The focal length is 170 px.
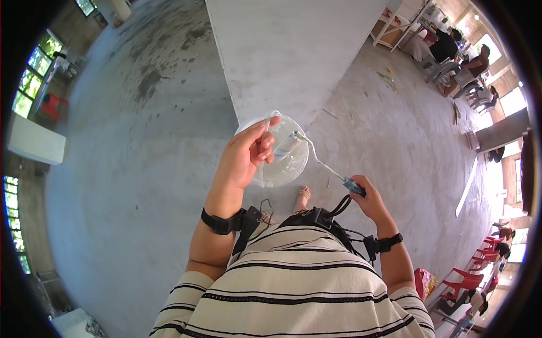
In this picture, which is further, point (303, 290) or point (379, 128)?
point (379, 128)

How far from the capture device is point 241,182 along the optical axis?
0.924 feet

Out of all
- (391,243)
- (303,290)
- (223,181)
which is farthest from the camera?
(391,243)

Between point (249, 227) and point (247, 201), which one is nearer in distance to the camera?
point (249, 227)

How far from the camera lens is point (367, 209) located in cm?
38.9

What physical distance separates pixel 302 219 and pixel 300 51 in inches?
21.45

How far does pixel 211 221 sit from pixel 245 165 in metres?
0.118

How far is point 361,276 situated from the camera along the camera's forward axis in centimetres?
19.4

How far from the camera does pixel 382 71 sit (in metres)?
1.677

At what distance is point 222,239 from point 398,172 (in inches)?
73.98

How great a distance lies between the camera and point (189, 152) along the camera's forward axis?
1.521 m

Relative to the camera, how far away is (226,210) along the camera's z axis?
0.282m

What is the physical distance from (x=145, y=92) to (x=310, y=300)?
7.349 feet

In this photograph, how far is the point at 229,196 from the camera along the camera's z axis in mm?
276

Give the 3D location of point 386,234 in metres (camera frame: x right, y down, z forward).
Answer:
(0.292, 0.155, 0.344)

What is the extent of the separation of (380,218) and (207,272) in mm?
411

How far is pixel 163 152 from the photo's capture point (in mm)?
1433

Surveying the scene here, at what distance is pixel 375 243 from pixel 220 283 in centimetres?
39.1

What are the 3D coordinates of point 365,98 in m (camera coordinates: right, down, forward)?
(1.056, -0.817, 1.582)

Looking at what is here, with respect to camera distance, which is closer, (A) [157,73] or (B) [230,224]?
(B) [230,224]

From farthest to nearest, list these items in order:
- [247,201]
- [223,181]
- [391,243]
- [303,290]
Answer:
[247,201], [391,243], [223,181], [303,290]

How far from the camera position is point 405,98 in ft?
5.459

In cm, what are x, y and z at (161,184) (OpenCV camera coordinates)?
(-103.4, 11.9, 142.9)
